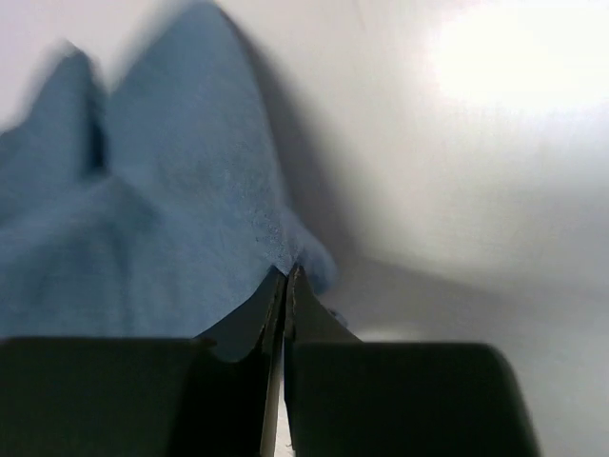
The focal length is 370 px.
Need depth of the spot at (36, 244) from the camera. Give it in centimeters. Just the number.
28.4
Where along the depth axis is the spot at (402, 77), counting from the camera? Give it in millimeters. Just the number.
200
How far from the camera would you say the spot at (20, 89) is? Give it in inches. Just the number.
17.6
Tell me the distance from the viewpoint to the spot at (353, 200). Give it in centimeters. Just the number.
22.9
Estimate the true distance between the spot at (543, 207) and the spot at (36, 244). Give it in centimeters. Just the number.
33.9
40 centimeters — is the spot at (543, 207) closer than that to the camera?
yep
